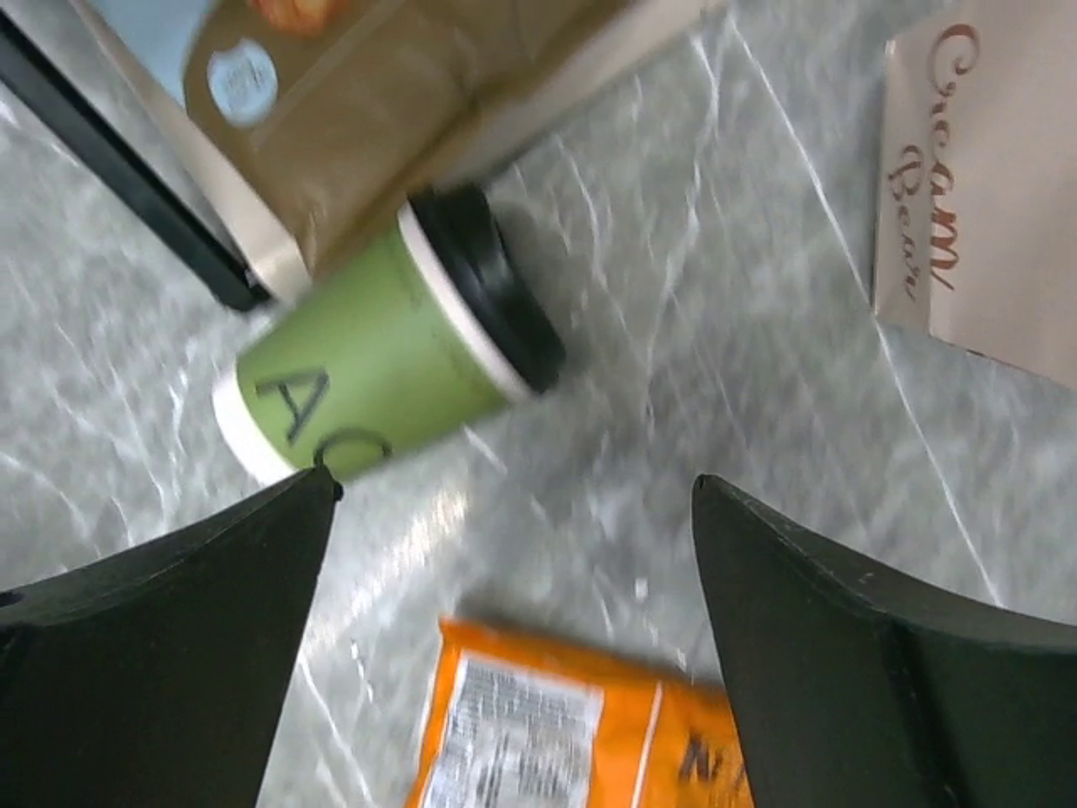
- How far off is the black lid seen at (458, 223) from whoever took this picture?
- 21.5 cm.
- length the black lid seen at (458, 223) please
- 7.5 cm.
